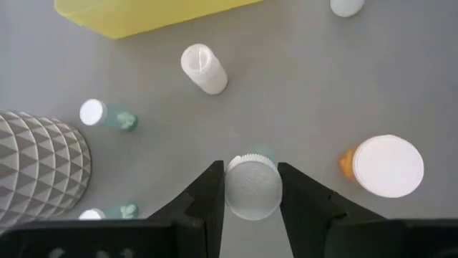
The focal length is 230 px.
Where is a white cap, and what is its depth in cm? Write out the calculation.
Position in the image: (252, 188)
Edges: (253, 153), (253, 220)
Span in the image = 220 - 153 = 67 px
True span ≈ 2.9 cm
Depth = focal length * true span / span in the image = 230 * 2.9 / 67 = 10.0 cm
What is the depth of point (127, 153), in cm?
27.2
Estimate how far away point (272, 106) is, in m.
0.243
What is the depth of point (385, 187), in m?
0.159
